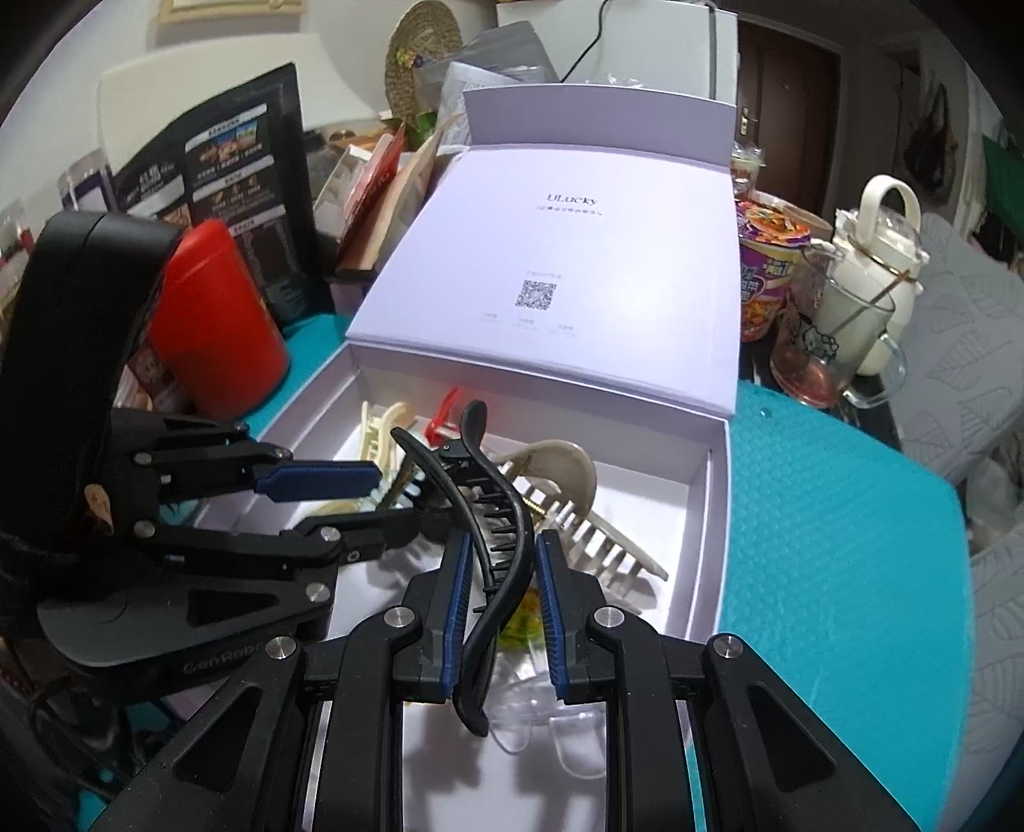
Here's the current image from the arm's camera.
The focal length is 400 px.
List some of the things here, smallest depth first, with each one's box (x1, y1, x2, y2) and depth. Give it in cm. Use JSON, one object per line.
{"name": "glass mug", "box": [771, 248, 906, 409], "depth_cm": 20.0}
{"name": "white cardboard box", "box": [262, 86, 739, 832], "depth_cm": 20.3}
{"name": "red hair clip", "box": [424, 387, 460, 447], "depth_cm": 21.8}
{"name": "red plastic container", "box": [148, 220, 289, 420], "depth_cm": 22.0}

